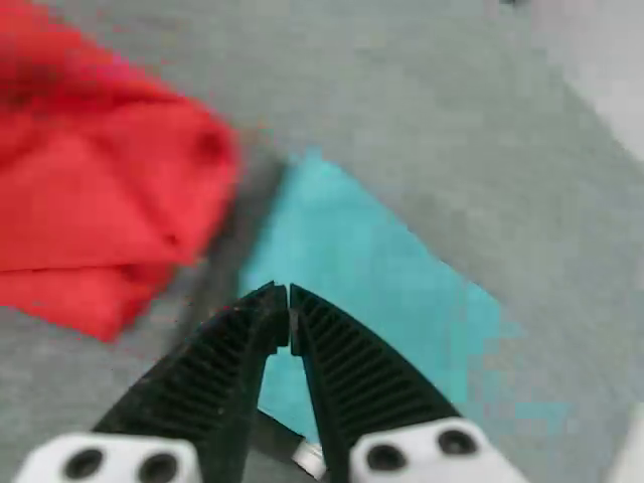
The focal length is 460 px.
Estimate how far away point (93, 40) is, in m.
0.240
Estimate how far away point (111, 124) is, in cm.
22.7
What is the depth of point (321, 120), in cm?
29.6
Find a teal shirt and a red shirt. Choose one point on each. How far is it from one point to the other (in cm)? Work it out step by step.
Teal shirt: pixel (372, 303), depth ≈ 27.6 cm
Red shirt: pixel (96, 201), depth ≈ 22.3 cm
Gap in the image plane ≈ 15.2 cm
Depth gap = 27.6 - 22.3 = 5.3 cm
Total distance = √(gap in the image plane² + depth gap²) = √(15.2² + 5.3²) = 16.1 cm
